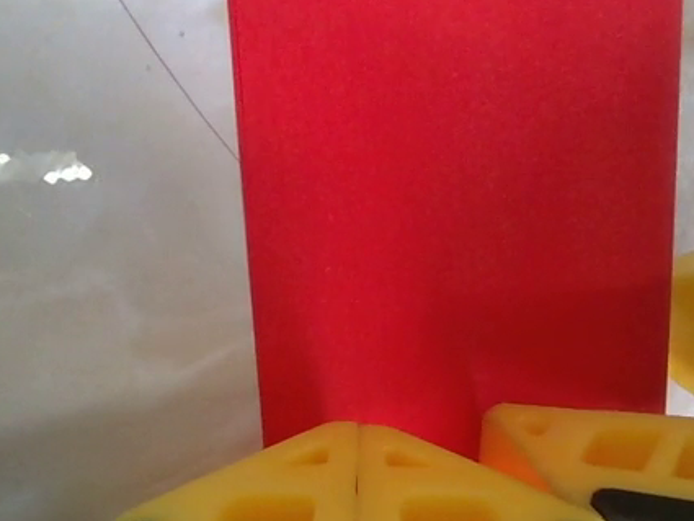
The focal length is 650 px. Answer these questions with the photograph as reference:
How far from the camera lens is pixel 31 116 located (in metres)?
0.066

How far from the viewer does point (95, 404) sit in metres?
0.077

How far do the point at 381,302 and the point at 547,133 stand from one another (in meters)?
0.046

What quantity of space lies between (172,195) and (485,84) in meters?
0.056

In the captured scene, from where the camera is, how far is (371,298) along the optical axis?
9.8cm

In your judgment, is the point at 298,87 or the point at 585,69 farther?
the point at 585,69

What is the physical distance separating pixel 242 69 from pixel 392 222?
32 millimetres

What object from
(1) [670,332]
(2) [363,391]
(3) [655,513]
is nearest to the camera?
(3) [655,513]

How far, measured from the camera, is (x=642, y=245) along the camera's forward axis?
0.138m

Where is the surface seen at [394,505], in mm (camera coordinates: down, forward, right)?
(26, 70, 5)

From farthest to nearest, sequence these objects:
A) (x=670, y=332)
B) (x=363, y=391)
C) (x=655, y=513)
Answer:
(x=670, y=332) > (x=363, y=391) > (x=655, y=513)

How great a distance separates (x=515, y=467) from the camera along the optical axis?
96 mm

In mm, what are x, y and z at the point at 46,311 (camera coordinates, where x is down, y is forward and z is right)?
(6, 71, -33)

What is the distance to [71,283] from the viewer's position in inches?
2.84

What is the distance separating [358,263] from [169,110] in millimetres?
35

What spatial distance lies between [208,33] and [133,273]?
31 mm

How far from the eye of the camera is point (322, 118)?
88mm

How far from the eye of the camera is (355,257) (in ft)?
0.312

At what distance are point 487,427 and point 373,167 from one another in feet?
0.160

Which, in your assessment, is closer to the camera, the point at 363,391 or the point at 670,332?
the point at 363,391

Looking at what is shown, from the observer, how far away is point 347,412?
0.327ft

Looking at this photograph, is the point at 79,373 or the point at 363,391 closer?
the point at 79,373

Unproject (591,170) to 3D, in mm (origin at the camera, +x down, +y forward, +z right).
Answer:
(-18, 124, 48)
